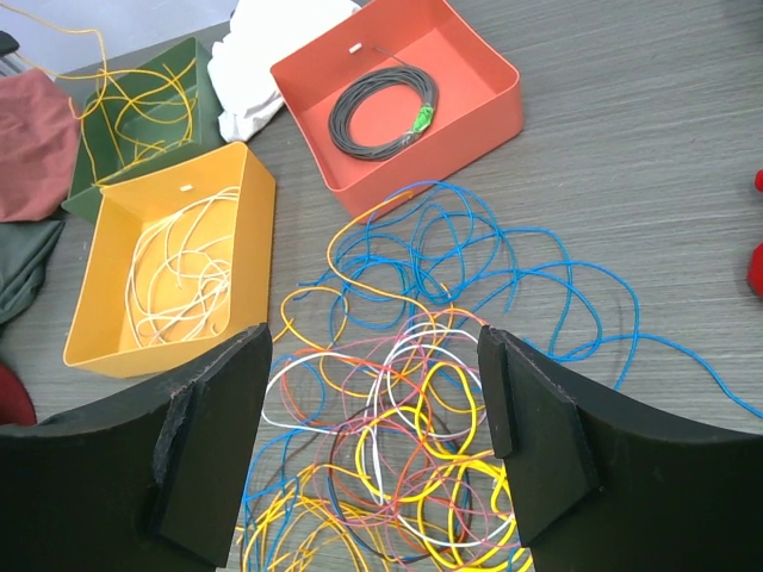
Input: Which way to the yellow tray at pixel (101,344) from the tool tip, left or right?
Output: left
Input: How far in front of the tool tip does the yellow tray at pixel (101,344) sit along the gripper's pointing direction, ignoring sideways offset? I need it in inches. A rough figure will do. Digits only.
Output: 7
